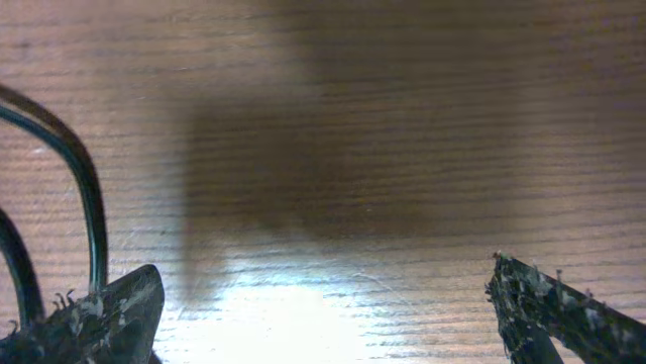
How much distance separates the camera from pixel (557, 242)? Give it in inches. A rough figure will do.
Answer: 5 inches.
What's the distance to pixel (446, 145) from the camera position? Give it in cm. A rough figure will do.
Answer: 12 centimetres.
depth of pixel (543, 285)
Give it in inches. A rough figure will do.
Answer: 3 inches.
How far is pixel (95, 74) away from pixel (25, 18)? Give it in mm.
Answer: 28 millimetres.
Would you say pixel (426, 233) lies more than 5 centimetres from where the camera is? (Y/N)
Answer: Y.
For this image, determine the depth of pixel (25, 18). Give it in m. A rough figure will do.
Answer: 0.11 metres.
